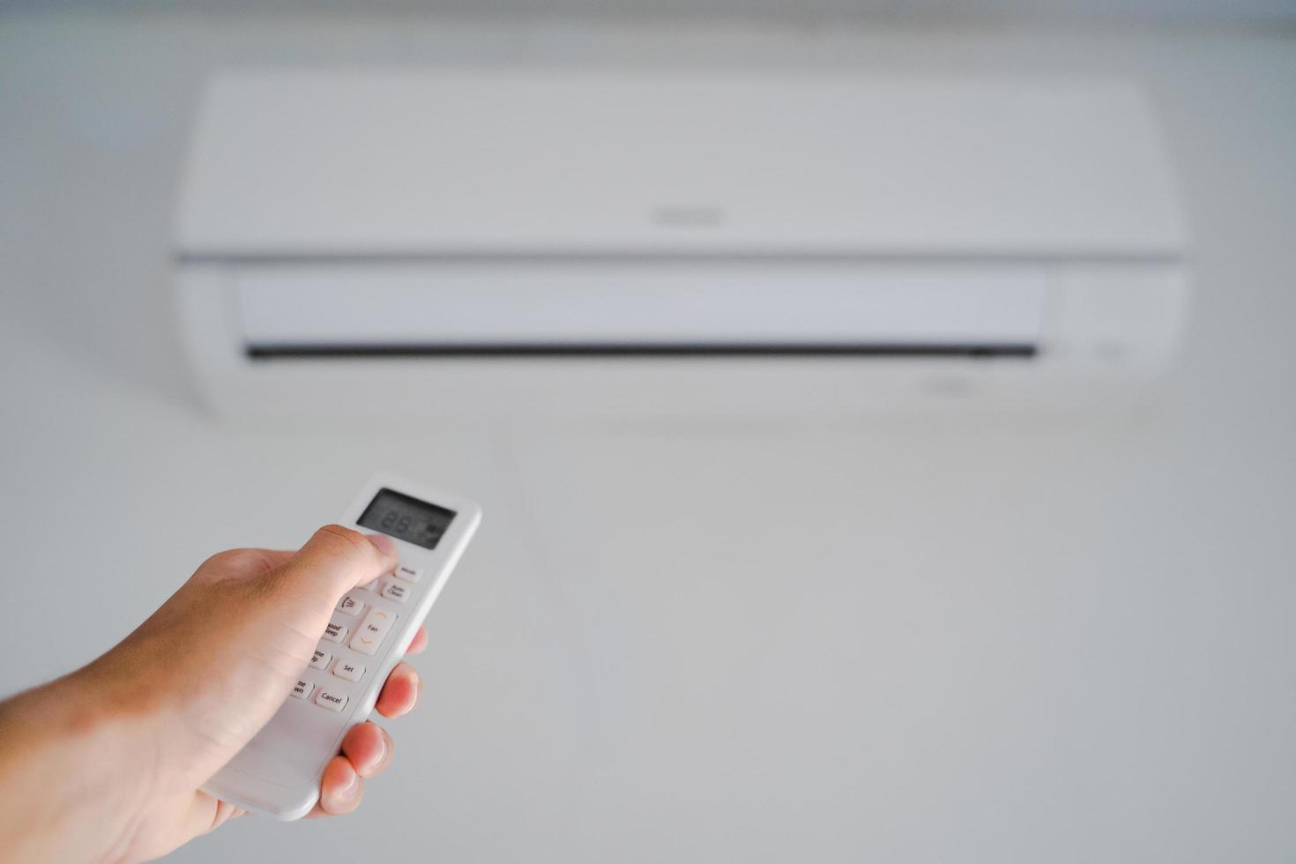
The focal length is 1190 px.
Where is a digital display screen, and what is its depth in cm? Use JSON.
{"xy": [405, 518], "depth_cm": 48.3}
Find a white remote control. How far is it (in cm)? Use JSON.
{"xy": [352, 648], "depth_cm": 44.4}
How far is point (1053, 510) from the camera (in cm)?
66.5
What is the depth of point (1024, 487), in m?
0.676
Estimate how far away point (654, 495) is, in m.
0.667
